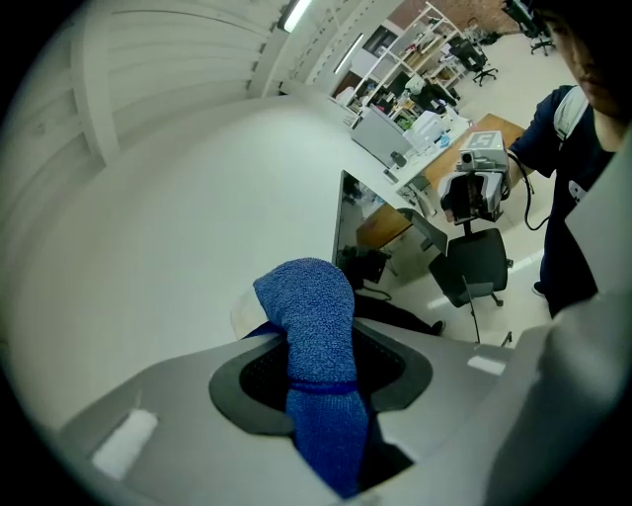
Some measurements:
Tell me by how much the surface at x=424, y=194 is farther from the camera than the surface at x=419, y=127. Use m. 0.85 m
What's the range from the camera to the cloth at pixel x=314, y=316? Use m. 0.08 m
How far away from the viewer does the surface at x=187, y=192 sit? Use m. 0.47 m
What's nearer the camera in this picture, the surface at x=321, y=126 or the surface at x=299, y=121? the surface at x=299, y=121
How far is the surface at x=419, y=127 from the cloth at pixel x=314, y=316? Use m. 2.06 m
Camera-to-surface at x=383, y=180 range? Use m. 1.64 m
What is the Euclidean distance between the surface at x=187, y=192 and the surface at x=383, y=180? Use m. 1.87 m
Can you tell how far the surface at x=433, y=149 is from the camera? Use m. 1.23 m
